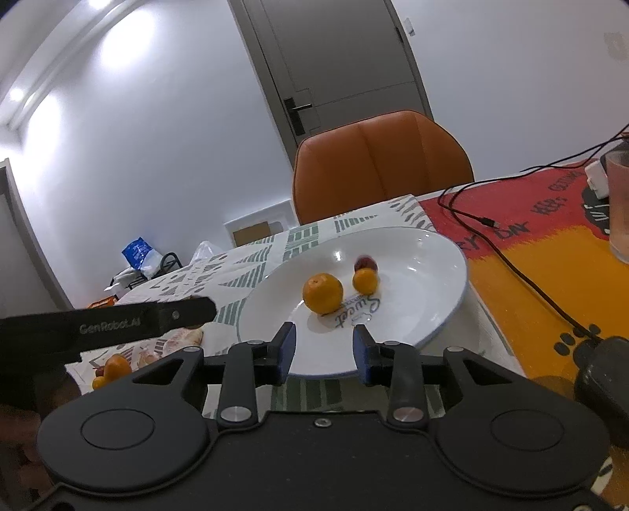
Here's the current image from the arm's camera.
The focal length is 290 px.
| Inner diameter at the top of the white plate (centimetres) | 18.7 |
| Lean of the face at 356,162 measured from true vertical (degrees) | 20 |
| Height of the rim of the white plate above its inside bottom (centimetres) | 3.6 |
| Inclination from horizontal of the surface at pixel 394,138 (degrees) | 65 |
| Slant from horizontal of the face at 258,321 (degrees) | 43 |
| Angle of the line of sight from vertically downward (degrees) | 66 |
